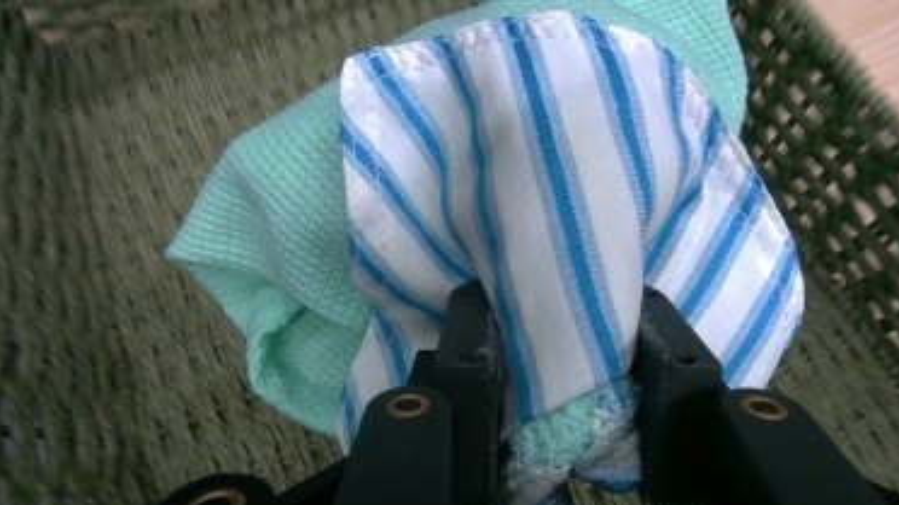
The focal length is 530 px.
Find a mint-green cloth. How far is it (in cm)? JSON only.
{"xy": [259, 245], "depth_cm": 12.0}
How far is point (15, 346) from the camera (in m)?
0.15
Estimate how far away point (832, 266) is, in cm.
19.7
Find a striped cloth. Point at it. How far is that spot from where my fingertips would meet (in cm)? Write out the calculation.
Where the fingertips would meet: pixel (552, 324), depth ≈ 11.4 cm
Striped cloth: pixel (552, 177), depth ≈ 8.3 cm
Forward = object depth - fingertip depth = 8.3 - 11.4 = -3.1 cm
Right of the fingertips ≈ -0.3 cm
Down from the fingertips ≈ -2.5 cm
Distance = sqrt(forward^2 + right^2 + down^2) = sqrt((-3.1)^2 + (-0.3)^2 + (-2.5)^2) = 4.0 cm
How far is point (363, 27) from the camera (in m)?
0.24
